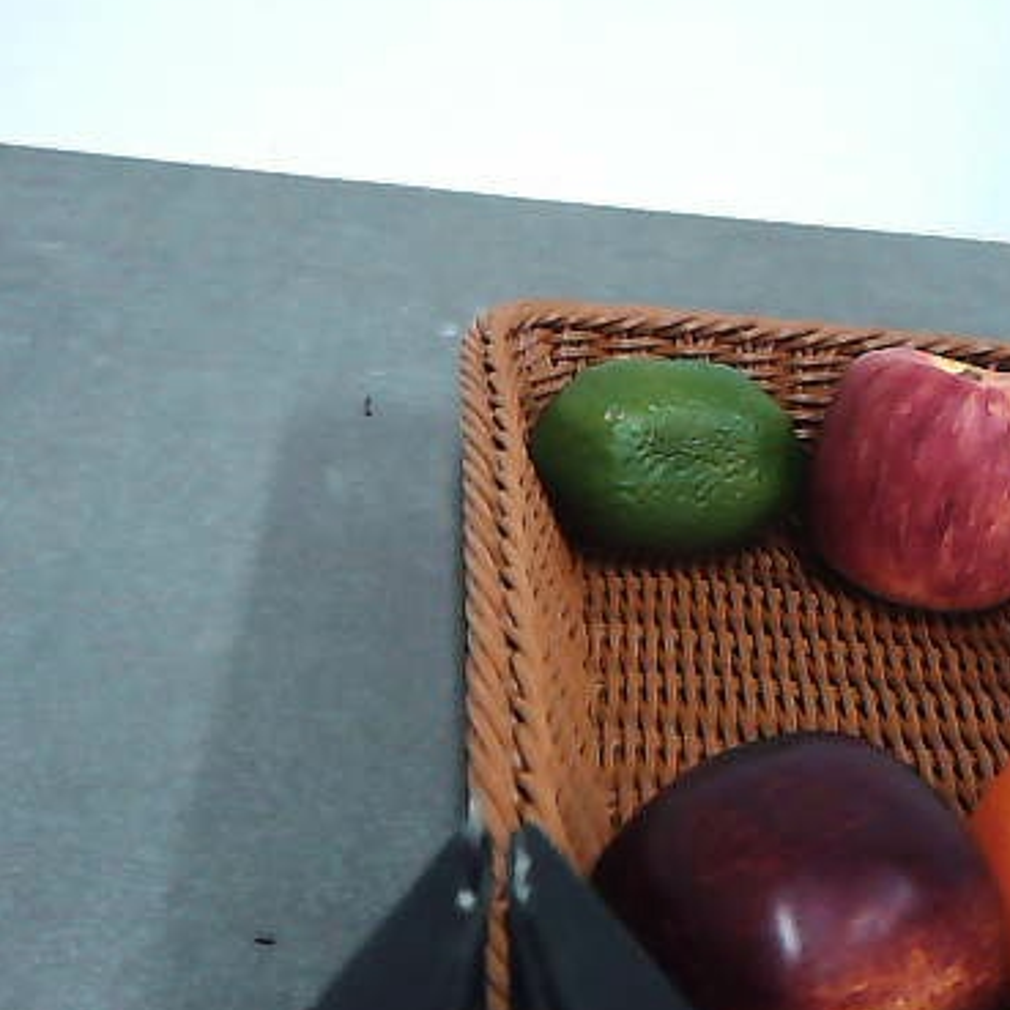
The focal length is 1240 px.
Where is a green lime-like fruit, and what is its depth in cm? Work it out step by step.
Pixel: (663, 455)
Opposite edges: (666, 359), (666, 559)
Size in pixels = 559 − 359 = 200 px
Real size ≈ 5.8 cm
Depth = focal length × real size / size in pixels = 1240 × 5.8 / 200 = 36.0 cm
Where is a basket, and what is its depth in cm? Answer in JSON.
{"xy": [693, 666], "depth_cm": 33.3}
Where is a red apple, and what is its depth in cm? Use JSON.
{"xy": [948, 472], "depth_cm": 32.7}
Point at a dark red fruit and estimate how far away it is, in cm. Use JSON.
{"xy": [800, 904], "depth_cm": 19.1}
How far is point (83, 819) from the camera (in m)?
0.279
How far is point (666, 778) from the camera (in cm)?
29.3
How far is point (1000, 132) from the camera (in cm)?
70.4
